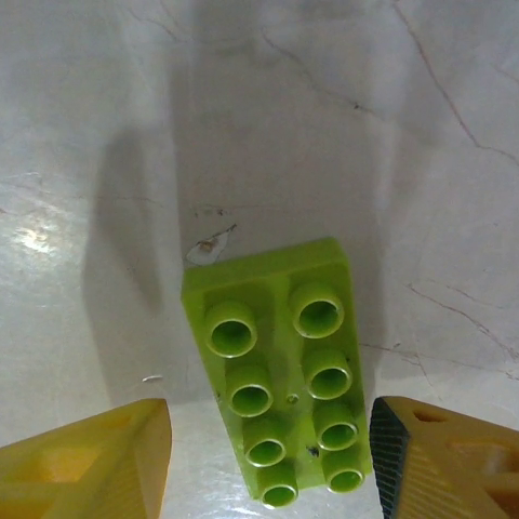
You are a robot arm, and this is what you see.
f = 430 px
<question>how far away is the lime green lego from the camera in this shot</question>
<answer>8.1 centimetres</answer>
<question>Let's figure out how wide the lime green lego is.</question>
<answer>3.1 centimetres</answer>
